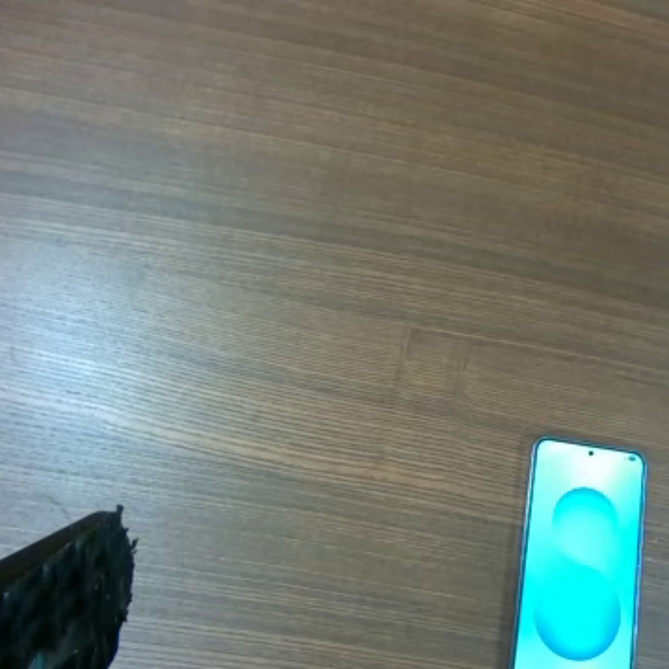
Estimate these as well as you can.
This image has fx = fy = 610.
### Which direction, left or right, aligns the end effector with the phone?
right

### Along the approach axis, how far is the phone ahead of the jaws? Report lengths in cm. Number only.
20.3

